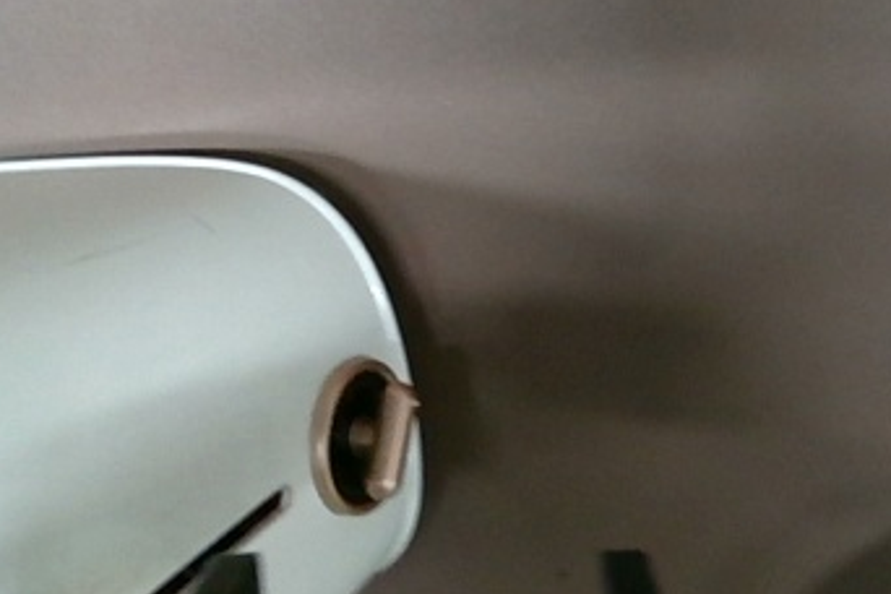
From the tips of the fingers, how far is it to the toaster button at (366, 433)? Give it in centimetres. 10.7 cm
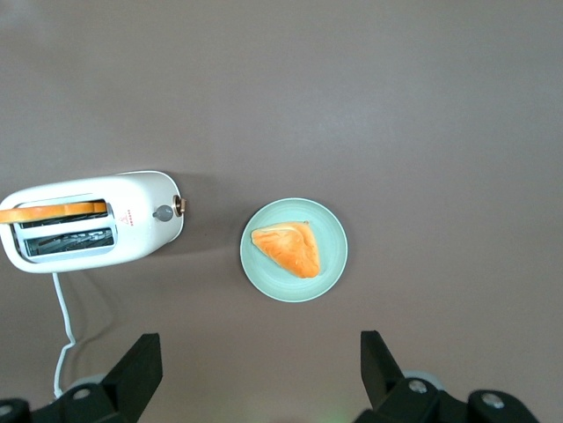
From the tips of the fingers, how far is it to the toaster at (89, 221)? Give it in centimetres. 43.2 cm
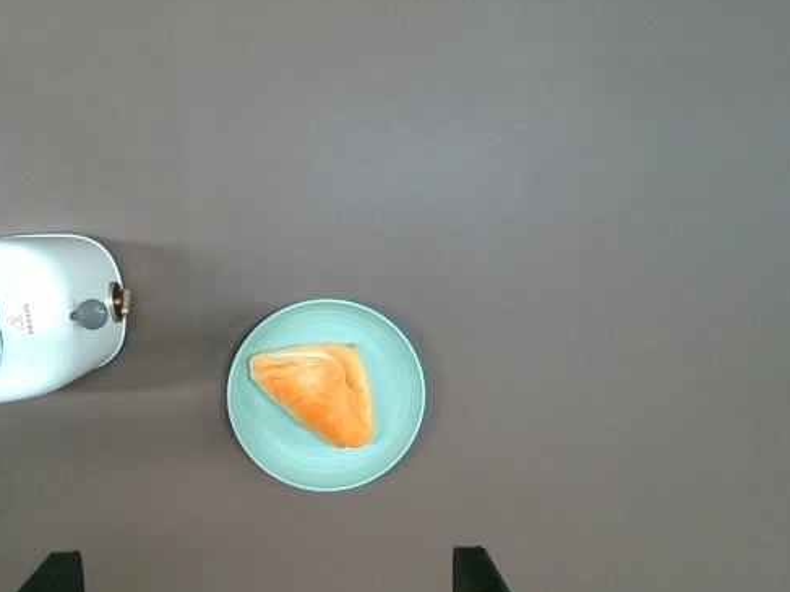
From the tips of the fingers, how far is it to the toaster button at (90, 313)? Give it in centimetres. 39.1 cm
